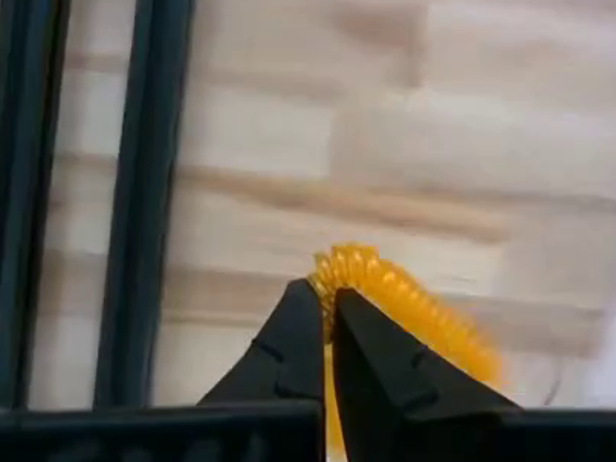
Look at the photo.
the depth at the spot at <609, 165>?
approximately 0.228 metres

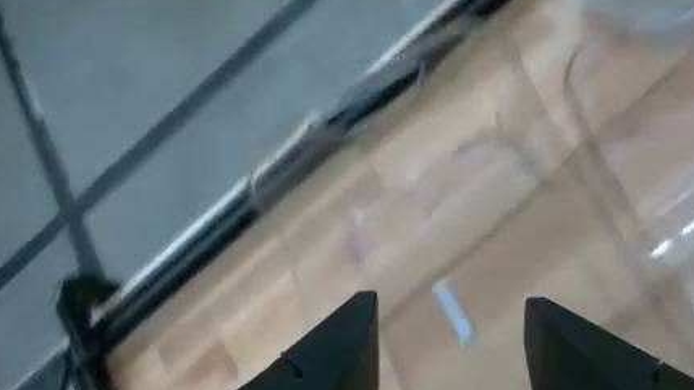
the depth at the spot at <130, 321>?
approximately 0.451 metres

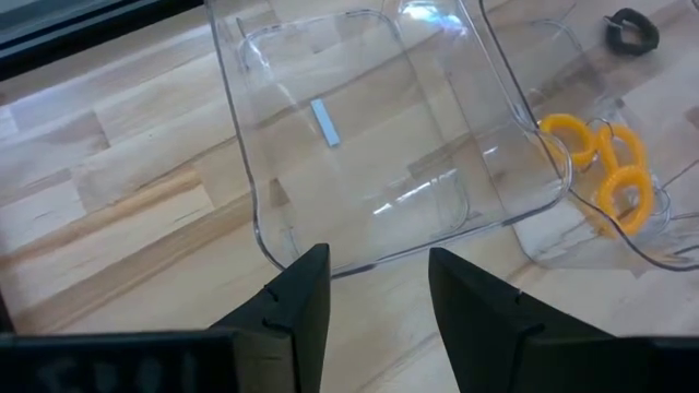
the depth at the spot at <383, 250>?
approximately 0.273 metres

